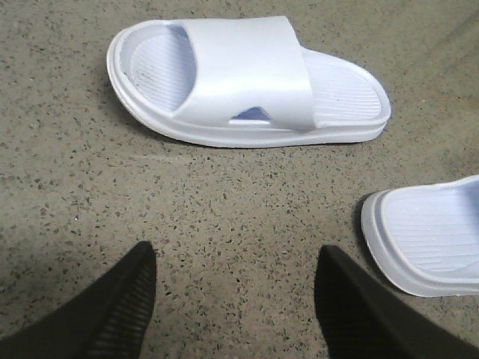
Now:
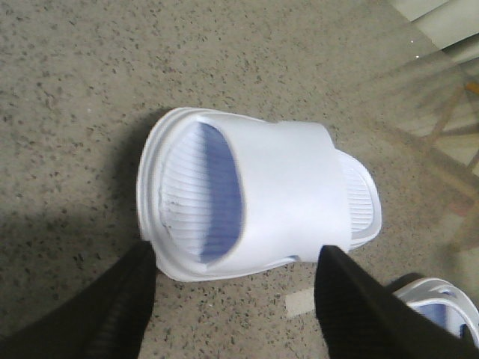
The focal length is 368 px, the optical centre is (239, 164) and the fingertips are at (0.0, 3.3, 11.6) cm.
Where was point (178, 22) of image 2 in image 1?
out of view
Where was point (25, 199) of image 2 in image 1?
[36, 80]
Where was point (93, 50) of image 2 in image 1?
out of view
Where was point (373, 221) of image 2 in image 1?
[380, 112]
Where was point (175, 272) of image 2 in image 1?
[148, 118]
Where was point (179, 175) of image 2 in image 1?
[150, 60]
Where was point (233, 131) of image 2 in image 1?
[190, 23]
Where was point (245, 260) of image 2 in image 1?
[205, 106]
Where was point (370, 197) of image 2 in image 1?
[376, 95]
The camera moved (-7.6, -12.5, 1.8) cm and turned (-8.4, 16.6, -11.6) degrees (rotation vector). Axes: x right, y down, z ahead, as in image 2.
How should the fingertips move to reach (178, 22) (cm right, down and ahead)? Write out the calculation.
Same point in image 1: out of view, so can't triangulate
Estimated depth ~ 24.2 cm
Right of the camera = (x - centre x) * depth / focal length = (178 - 239) * 24.2 / 368 = -4.0 cm
Down from the camera = (y - centre y) * depth / focal length = (22 - 164) * 24.2 / 368 = -9.3 cm
Offset = (right, down, depth) - fingertips = (-4.0, -9.3, 24.2) - (0.0, 3.3, 11.6) = (-4.0, -12.6, 12.6) cm
Is that point where the fingertips would close? no
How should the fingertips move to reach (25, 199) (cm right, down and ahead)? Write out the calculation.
Same point in image 1: (36, 80)
Lens distortion: small
With the camera's turn undone = (36, 80) rotated by (8.4, -16.6, 11.6) degrees = (-118, -74)
Parallax in y = -74 - 199 = -273 px
Pixels from centre = -74 - 164 = -238 px
Depth = (focal length * move down - pixels from centre * move ahead) / parallax = (368 * (-12.5) - (-238) * 1.8) / (-273) = (-4600 - (-428.4)) / (-273) = -4171.6 / (-273) = 15.3 cm
Right of the camera = (x - centre x) * depth / focal length = (25 - 239) * 15.3 / 368 = -8.9 cm
Down from the camera = (y - centre y) * depth / focal length = (199 - 164) * 15.3 / 368 = 1.5 cm
Offset = (right, down, depth) - fingertips = (-8.9, 1.5, 15.3) - (0.0, 3.3, 11.6) = (-8.9, -1.8, 3.7) cm
Is that point where the fingertips would close? no
